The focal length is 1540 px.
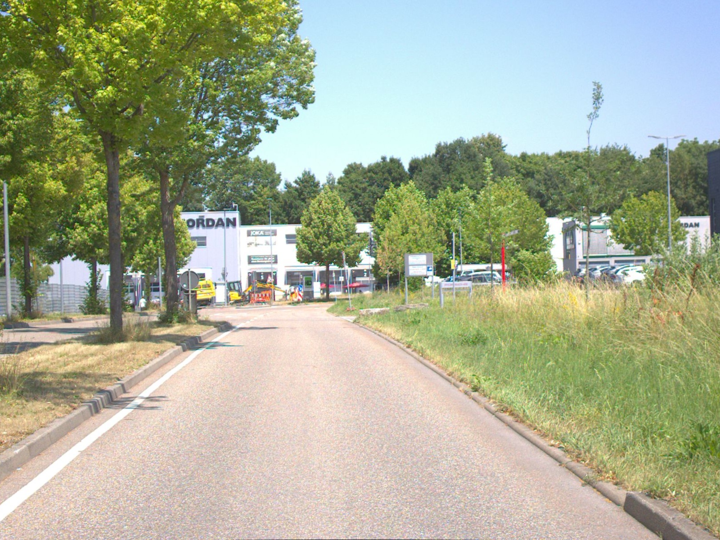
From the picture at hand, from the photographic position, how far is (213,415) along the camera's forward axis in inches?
611

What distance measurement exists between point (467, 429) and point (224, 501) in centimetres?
458

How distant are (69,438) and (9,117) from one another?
30.7m

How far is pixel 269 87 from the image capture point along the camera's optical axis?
38432mm

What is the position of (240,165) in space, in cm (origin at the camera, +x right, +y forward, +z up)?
(-313, 4041, 271)

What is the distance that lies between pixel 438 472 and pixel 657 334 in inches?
316

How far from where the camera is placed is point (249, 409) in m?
16.2

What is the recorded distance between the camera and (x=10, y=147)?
43419 mm

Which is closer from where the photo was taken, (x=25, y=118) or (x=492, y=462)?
(x=492, y=462)

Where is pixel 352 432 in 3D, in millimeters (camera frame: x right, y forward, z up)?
(-73, 13908, -1454)

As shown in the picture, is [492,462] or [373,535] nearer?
[373,535]

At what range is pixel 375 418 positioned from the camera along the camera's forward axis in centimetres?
1500

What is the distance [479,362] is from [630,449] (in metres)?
9.29

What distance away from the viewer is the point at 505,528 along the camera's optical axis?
8.67 m

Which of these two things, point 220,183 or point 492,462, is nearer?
point 492,462

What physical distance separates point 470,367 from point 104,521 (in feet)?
36.9

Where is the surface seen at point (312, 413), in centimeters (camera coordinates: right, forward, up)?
(-48, 1557, -144)

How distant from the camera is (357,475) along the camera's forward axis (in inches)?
429

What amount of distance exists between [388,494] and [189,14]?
1647 centimetres

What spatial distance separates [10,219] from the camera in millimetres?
53177

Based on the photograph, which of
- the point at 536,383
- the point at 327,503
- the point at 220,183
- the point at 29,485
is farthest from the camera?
the point at 220,183

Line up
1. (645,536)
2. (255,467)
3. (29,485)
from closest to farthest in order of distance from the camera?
(645,536) < (29,485) < (255,467)

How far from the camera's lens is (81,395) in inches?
633
